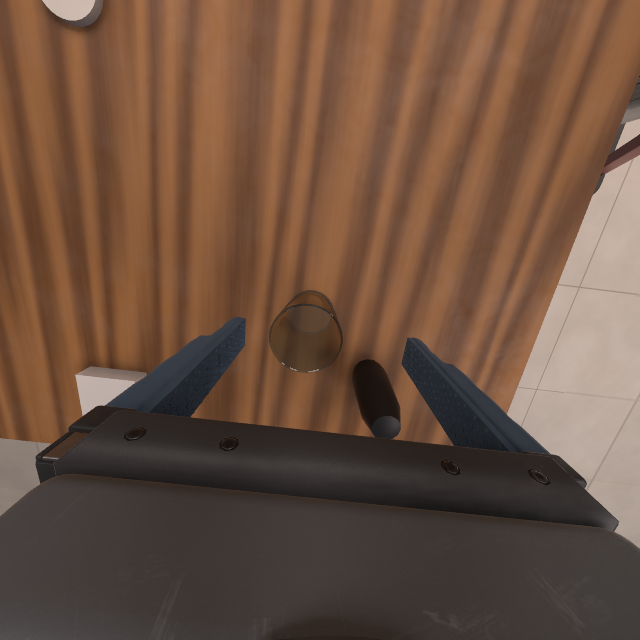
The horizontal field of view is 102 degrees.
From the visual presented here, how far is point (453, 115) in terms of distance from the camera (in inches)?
10.98

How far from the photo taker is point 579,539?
53 mm

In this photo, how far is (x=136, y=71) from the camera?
271 mm

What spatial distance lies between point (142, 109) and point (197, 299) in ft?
0.70

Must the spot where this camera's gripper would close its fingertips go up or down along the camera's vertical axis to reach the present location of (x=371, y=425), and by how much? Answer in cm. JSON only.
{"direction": "down", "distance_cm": 9.0}

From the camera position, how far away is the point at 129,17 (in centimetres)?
25.9

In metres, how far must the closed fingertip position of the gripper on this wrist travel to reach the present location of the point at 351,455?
0.14

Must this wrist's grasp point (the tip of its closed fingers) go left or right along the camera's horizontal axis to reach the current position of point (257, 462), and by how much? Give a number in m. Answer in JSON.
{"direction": "left", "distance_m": 0.019}

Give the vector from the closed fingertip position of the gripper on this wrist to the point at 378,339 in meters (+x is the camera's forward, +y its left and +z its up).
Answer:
(0.148, -0.077, -0.010)

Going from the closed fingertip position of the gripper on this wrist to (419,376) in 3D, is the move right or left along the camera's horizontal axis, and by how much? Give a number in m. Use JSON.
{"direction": "right", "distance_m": 0.063}

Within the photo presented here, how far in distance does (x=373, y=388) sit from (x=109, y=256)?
1.206 feet

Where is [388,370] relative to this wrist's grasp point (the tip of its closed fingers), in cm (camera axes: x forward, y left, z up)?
(16.2, -9.4, -5.5)

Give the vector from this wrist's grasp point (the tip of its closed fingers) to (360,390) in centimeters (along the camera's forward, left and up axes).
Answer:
(9.8, -4.4, -6.7)

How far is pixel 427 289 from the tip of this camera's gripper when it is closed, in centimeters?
19.4

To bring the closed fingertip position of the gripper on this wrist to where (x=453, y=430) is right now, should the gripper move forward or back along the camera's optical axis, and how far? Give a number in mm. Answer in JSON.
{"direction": "back", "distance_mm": 79}

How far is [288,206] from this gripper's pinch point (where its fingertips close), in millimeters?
188

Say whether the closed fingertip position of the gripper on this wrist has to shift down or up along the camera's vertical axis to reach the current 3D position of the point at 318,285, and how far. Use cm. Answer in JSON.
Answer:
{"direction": "up", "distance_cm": 6.2}

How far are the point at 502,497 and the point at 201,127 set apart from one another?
383 mm

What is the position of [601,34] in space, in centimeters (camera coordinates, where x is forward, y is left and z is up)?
(25.8, -28.2, 28.6)

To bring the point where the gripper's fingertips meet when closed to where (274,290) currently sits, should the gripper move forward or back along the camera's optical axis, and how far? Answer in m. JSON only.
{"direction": "forward", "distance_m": 0.130}
